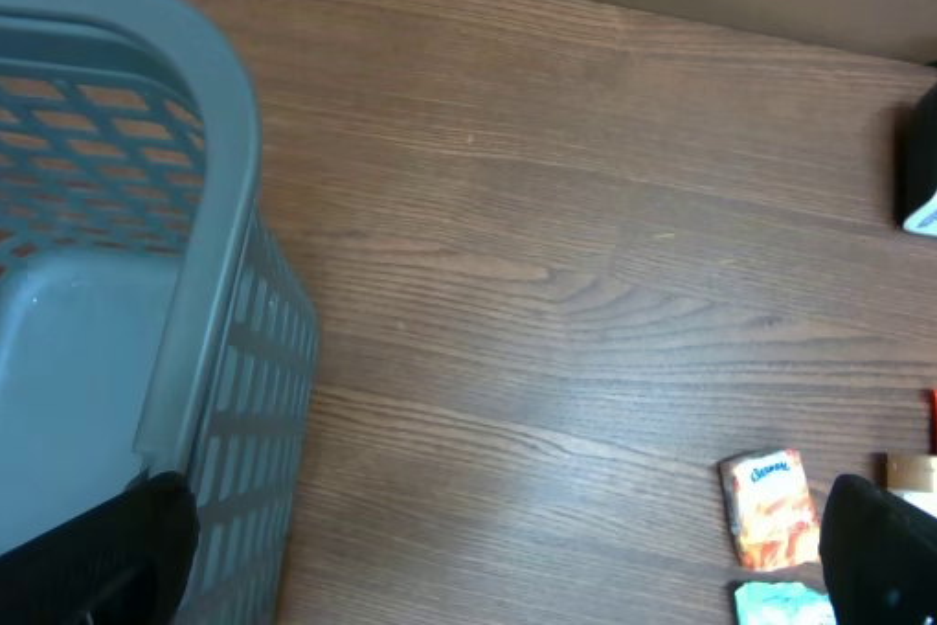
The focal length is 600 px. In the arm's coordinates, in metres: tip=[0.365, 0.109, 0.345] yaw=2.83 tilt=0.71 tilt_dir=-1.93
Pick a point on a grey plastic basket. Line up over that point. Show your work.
Grey plastic basket: pixel (116, 324)
Spot straight below the gripper: (476, 465)
Gap right in the image: about -0.261 m
Gap up in the image: about 0.095 m
Image right, in the arm's axes = (cos(yaw), sin(yaw)) = (cos(2.83), sin(2.83)) = (-0.952, 0.307)
Image up, in the arm's axes = (-sin(yaw), cos(yaw)) = (-0.307, -0.952)
Move = gap right * image right + gap up * image up = -0.261 * (-0.952, 0.307) + 0.095 * (-0.307, -0.952) = (0.219, -0.171) m
Goal = tip + move = (0.365, 0.109) + (0.219, -0.171) = (0.584, -0.062) m
Distance to move = sqrt(0.219^2 + (-0.171)^2) = 0.278 m
Lined up before moving (within 0.02 m)? 0.278 >= 0.02, so no
